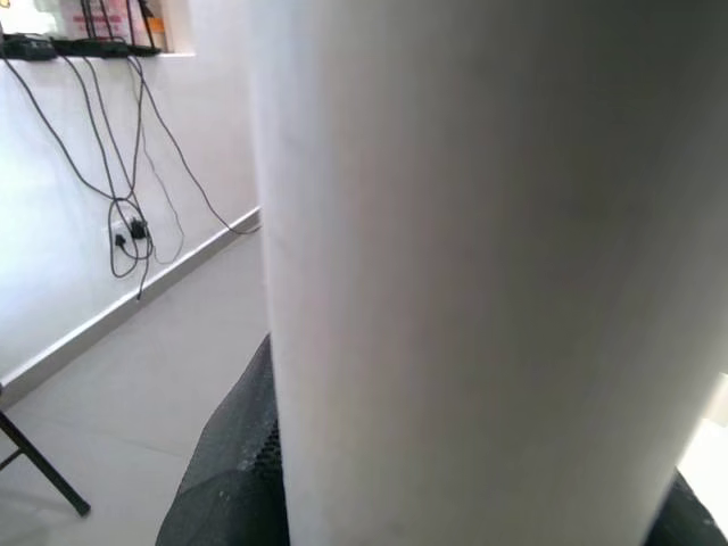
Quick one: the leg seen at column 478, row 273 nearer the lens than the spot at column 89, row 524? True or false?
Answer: True.
